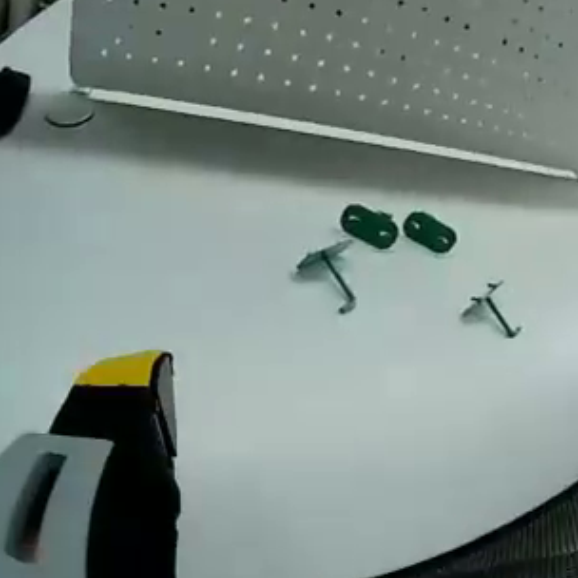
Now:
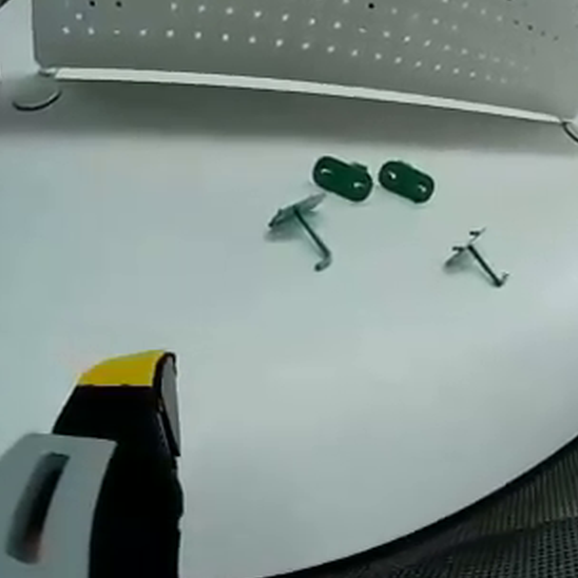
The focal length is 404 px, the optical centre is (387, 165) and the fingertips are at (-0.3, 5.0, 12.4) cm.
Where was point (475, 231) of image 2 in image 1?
[493, 284]
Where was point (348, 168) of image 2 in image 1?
[375, 216]
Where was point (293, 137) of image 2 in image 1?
[323, 182]
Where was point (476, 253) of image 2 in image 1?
[492, 305]
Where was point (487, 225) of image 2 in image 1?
[504, 278]
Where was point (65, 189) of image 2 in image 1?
[95, 211]
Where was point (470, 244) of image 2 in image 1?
[488, 296]
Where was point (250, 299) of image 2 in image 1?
[273, 336]
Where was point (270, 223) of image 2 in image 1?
[298, 265]
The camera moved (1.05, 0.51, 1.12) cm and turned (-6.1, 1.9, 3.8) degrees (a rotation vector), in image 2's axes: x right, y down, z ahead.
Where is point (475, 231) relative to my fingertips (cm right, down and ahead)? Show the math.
In image 1: (493, 284)
Lens distortion: small
With the camera's turn undone = (493, 284) rotated by (6.1, -1.9, -3.8) degrees = (482, 231)
Disparity in x = 482 − 475 = 7 px, too small to triangulate
Depth by eye ≈ 29.4 cm
Right of the camera ≈ 6.6 cm
Down from the camera ≈ 5.0 cm
From the fingertips = (right, down, depth) − fingertips = (6.6, 5.0, 29.4) − (-0.3, 5.0, 12.4) = (6.9, 0.0, 17.0) cm
Between the fingers? no
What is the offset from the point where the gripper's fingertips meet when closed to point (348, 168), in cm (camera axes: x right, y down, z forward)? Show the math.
In image 1: (375, 216)
Lens distortion: small
With the camera's turn undone = (375, 216) rotated by (6.1, -1.9, -3.8) degrees = (364, 174)
Disparity in x = 364 − 348 = 16 px
Pixels from centre = 364 − 387 = -23 px
Depth = (focal length × move right − pixels from centre × move ahead) ÷ disparity = (404 × 1.05 − (-23) × 1.12) ÷ 16 = (424.2 − (-25.76)) ÷ 16 = 449.96 ÷ 16 = 28.1 cm
Right of the camera = (x − centre x) × depth ÷ focal length = (348 − 387) × 28.1 ÷ 404 = -2.7 cm
Down from the camera = (y − centre y) × depth ÷ focal length = (168 − 165) × 28.1 ÷ 404 = 0.2 cm
From the fingertips = (right, down, depth) − fingertips = (-2.7, 0.2, 28.1) − (-0.3, 5.0, 12.4) = (-2.4, -4.8, 15.7) cm
Between the fingers? no
